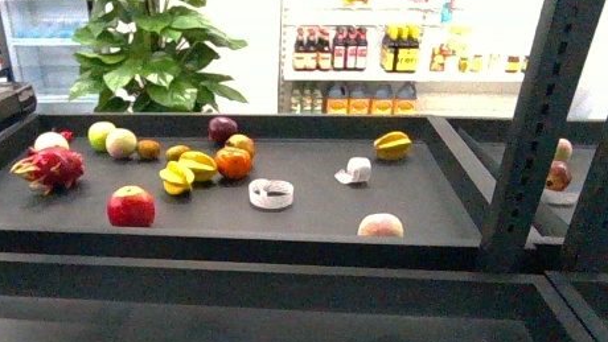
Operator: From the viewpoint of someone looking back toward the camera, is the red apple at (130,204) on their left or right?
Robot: right
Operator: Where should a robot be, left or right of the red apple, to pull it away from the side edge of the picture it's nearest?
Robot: right
